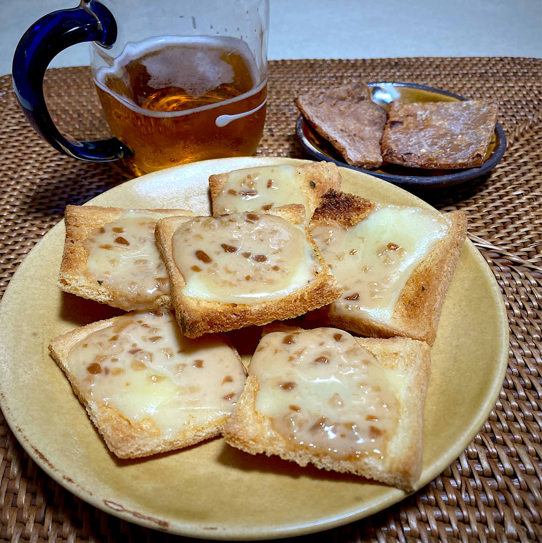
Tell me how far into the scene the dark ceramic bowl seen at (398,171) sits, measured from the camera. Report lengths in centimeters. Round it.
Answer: Approximately 38 cm.
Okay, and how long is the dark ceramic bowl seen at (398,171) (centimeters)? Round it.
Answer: My estimate is 11 cm.
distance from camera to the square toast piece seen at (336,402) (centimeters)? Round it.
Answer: Around 25 cm.
